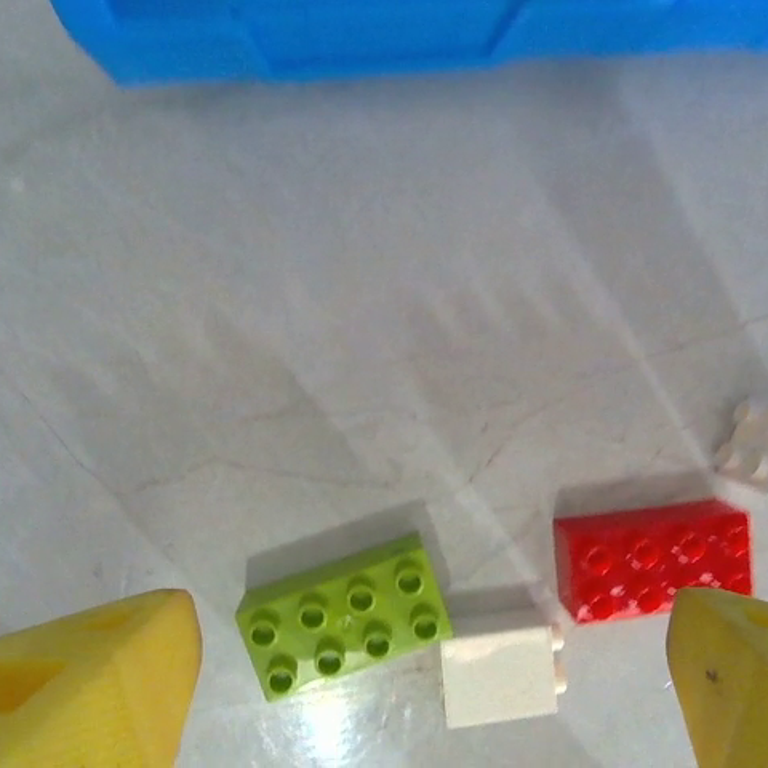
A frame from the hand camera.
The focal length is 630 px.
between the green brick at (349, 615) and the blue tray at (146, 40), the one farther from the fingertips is the blue tray.
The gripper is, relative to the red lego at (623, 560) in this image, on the left.
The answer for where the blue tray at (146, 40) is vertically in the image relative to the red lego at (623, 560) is up.
